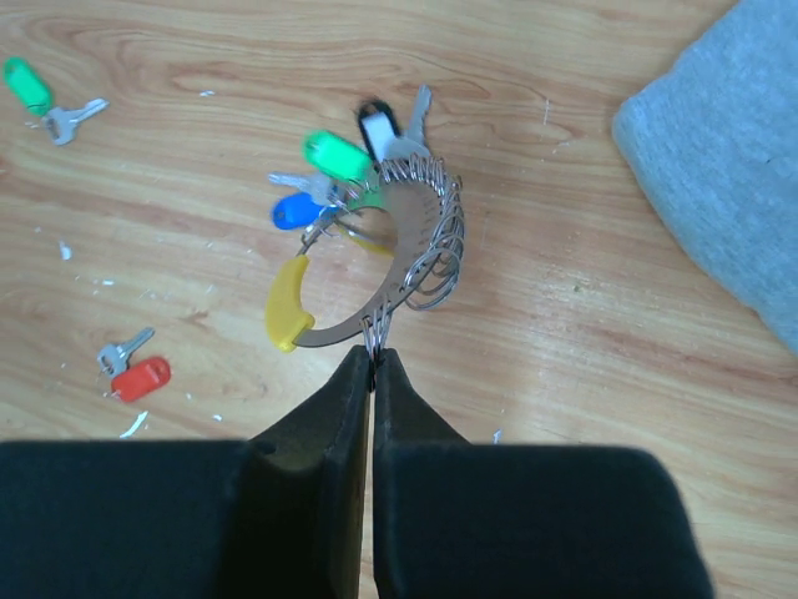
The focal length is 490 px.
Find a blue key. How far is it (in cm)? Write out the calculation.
Position in the image: (297, 210)
Opposite edges: (293, 195), (300, 228)
Size in pixels = √((300 - 293)² + (228 - 195)²) = 34 px
Actual size ≈ 2.1 cm
Depth = focal length · actual size / size in pixels = 490 · 2.1 / 34 = 30.3 cm
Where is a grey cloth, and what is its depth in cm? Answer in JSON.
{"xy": [736, 164], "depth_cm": 23.2}
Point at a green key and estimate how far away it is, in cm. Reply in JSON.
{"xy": [338, 155], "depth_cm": 29.1}
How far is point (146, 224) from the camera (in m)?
0.33
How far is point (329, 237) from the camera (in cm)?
30.5
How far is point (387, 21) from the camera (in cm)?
28.3
